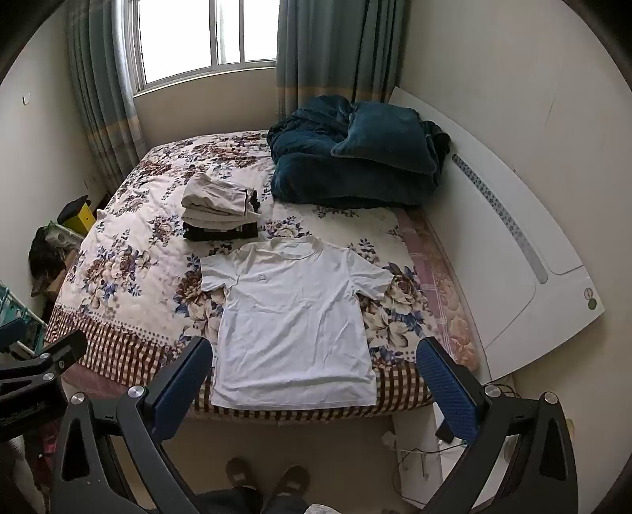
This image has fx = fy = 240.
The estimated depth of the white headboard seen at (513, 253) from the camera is 64 centimetres.
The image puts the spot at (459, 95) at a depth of 79 centimetres.
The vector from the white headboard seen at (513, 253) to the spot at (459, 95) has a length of 79 centimetres.
